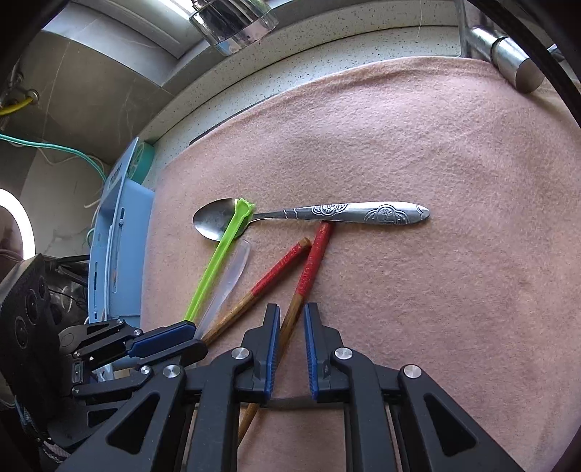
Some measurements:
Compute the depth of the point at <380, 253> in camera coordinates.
108 millimetres
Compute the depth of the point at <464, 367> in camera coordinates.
74 millimetres
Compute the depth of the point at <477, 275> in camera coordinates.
80 millimetres
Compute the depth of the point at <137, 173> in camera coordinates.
367 millimetres
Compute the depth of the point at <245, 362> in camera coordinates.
75 millimetres
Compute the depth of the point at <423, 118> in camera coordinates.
102 millimetres
